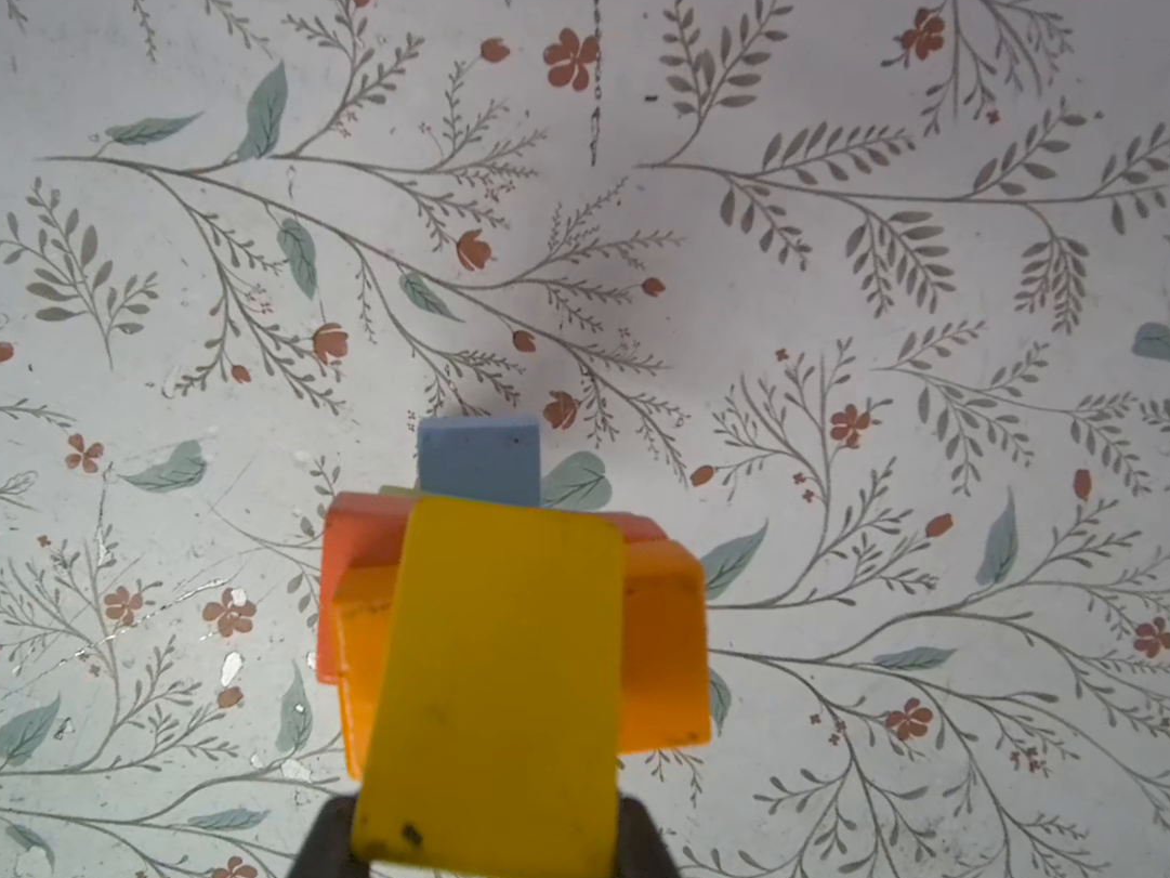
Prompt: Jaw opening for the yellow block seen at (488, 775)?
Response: 2.8 cm

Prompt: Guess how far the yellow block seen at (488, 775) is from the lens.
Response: 8.3 cm

